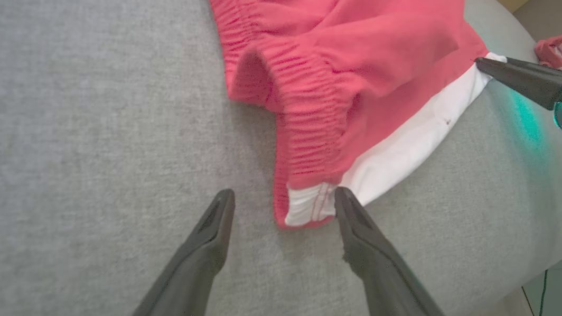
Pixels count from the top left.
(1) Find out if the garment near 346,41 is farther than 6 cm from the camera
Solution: Yep.
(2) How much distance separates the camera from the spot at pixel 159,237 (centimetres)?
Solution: 9.7 cm.
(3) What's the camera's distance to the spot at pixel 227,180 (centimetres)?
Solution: 11.4 cm.
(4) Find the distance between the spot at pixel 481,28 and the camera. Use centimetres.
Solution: 31.1 cm.
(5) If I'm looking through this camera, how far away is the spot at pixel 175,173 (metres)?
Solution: 0.107 m.
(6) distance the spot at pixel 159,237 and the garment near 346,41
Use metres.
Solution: 0.101 m.
